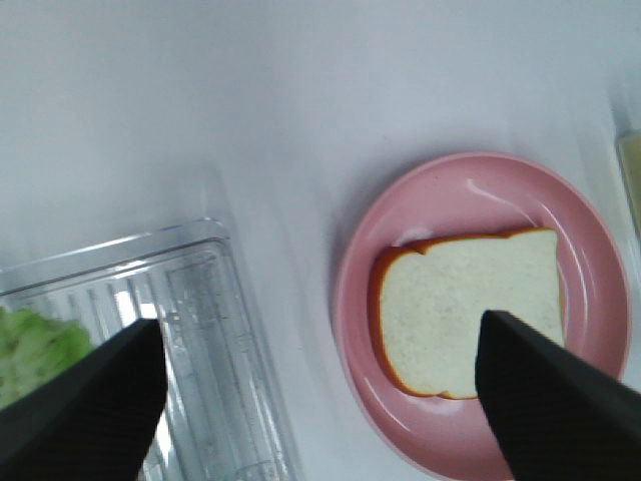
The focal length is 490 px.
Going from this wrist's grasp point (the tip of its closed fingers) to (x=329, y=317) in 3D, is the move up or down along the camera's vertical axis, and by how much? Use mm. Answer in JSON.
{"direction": "down", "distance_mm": 33}

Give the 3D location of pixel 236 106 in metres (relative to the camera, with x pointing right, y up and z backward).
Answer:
(-0.052, 0.071, -0.316)

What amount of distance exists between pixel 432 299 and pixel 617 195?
18.4 centimetres

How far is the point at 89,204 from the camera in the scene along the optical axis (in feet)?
0.964

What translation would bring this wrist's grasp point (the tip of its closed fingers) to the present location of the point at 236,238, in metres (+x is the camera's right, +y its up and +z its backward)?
(-0.052, 0.019, -0.193)

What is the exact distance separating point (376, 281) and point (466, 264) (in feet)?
0.195

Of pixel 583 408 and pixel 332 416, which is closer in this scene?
pixel 583 408

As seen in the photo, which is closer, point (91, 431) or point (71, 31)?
point (91, 431)

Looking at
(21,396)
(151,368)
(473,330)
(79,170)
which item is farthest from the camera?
(473,330)

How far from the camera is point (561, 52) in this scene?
376 mm

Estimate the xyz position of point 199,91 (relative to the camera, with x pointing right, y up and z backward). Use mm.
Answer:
(-74, 79, -311)

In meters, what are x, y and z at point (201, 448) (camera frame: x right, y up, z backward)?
(-0.071, -0.140, -0.303)

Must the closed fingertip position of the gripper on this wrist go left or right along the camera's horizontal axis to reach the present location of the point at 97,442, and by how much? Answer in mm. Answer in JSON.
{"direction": "left", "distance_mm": 38}

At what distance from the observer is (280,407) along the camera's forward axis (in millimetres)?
315

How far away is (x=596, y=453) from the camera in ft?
0.245

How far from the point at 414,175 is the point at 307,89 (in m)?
0.090

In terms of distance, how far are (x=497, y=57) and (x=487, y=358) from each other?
0.995ft

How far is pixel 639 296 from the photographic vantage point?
38.4 centimetres

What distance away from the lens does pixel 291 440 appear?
0.317m

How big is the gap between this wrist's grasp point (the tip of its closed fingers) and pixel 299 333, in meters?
0.205

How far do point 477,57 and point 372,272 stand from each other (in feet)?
0.570

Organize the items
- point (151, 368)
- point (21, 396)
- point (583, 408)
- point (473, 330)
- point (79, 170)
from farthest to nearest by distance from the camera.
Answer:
point (473, 330) → point (79, 170) → point (21, 396) → point (151, 368) → point (583, 408)

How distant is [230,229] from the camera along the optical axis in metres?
0.312

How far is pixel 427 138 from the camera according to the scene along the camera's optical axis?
1.139 ft

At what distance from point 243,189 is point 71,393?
9.33 inches

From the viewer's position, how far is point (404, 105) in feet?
1.128

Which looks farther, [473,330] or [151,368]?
[473,330]
